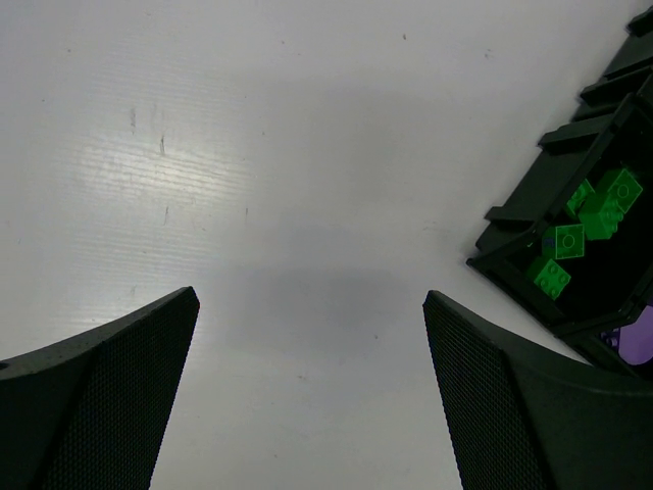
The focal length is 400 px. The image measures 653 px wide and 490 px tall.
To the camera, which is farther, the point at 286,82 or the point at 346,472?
the point at 346,472

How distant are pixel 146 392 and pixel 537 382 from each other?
0.095 metres

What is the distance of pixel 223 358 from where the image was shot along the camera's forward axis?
1.136 feet

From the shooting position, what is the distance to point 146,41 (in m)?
0.310

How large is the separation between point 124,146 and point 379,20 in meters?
0.238

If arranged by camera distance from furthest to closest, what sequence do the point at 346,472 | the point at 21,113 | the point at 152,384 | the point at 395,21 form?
the point at 346,472 > the point at 395,21 > the point at 21,113 > the point at 152,384

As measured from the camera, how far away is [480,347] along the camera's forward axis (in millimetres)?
97

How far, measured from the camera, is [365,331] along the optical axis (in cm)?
36.9

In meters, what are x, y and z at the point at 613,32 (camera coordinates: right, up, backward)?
(0.284, 0.212, -0.390)

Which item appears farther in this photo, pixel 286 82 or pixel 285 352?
pixel 285 352

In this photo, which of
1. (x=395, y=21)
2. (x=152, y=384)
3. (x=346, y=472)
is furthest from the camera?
(x=346, y=472)

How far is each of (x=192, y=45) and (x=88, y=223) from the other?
16.4 cm

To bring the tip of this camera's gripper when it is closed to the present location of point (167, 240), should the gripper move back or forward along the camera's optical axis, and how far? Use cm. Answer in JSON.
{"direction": "forward", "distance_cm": 17.8}

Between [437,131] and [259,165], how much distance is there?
16.4 centimetres

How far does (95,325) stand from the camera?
1.060 feet

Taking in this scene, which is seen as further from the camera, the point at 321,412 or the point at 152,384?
the point at 321,412

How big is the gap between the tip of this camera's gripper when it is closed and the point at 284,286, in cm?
20.4

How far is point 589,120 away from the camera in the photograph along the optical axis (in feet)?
1.114

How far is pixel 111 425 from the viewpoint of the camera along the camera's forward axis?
9.0cm

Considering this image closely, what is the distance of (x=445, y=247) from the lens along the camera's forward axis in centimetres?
37.7

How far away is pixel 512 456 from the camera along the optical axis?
80 mm

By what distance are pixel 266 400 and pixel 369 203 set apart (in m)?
0.199

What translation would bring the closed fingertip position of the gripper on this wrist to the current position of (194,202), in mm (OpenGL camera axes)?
(-102, 55, -180)

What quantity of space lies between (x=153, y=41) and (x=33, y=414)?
1.058ft

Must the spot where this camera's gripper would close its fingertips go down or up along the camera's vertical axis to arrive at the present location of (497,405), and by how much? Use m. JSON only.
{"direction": "down", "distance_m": 0.017}

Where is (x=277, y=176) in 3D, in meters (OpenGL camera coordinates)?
(-0.041, 0.061, -0.340)

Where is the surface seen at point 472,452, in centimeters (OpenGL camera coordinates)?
(3.8, -5.2, -10.1)
